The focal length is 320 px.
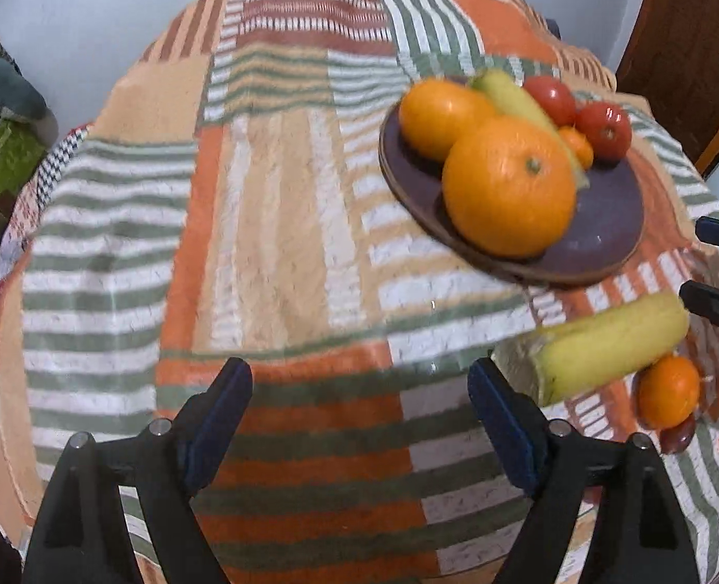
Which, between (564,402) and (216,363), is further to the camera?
(216,363)

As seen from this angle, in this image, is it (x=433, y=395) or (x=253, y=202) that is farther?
(x=253, y=202)

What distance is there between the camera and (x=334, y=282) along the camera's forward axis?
0.151 m

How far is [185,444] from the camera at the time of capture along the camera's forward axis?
6.6cm

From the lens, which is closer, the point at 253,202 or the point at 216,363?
the point at 216,363

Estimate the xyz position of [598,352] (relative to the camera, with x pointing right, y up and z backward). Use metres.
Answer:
(0.093, -0.025, -0.097)

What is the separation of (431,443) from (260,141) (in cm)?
21.6

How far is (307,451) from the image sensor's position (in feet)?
0.390

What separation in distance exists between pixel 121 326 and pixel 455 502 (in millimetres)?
188

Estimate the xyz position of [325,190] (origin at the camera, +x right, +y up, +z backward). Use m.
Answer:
(-0.020, 0.060, -0.182)

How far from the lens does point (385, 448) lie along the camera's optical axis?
0.391ft

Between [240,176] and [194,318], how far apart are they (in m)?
0.102

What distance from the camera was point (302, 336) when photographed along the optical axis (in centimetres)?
14.3

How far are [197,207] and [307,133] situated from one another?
0.302ft

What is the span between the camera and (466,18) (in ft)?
0.884

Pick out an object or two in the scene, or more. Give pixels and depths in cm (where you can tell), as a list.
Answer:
- dark purple plate [605,233]: 15.0 cm
- brown door [698,46]
- small mandarin [669,396]

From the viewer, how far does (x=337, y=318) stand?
0.465 feet

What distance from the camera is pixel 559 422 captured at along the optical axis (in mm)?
71
